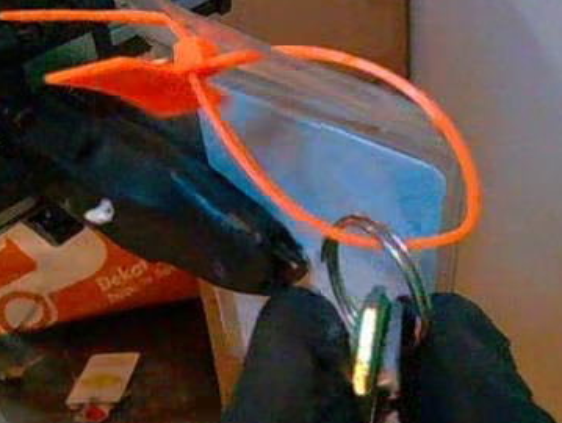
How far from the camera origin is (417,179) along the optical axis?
9.0 cm

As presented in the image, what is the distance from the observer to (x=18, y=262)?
0.654 metres

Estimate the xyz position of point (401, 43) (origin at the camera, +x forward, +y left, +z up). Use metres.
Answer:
(0.440, -0.084, 0.116)

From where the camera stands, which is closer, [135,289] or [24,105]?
[24,105]

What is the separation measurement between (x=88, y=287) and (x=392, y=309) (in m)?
0.624

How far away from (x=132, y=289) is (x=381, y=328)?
61.6cm

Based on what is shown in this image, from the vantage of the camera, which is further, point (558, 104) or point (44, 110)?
point (558, 104)

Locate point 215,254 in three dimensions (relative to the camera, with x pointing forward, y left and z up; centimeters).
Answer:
(11.2, 1.2, -0.8)

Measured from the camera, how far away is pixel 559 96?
28.2 centimetres

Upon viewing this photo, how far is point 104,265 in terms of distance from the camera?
655 mm

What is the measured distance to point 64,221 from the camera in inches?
6.65

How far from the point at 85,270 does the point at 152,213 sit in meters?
0.570

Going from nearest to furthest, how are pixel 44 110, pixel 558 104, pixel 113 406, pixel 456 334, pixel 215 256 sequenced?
1. pixel 456 334
2. pixel 215 256
3. pixel 44 110
4. pixel 558 104
5. pixel 113 406

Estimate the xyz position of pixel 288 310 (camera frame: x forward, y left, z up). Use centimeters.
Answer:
(7.9, -0.1, -1.3)

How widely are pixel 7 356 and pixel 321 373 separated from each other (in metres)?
0.668

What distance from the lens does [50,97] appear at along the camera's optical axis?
0.139m

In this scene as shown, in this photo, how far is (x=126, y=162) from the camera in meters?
0.122

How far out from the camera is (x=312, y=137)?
104mm

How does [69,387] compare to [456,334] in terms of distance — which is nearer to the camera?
[456,334]

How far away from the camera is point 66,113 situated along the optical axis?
135 millimetres

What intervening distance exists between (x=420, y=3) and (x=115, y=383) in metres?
0.417

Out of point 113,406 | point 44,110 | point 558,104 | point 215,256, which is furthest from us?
point 113,406
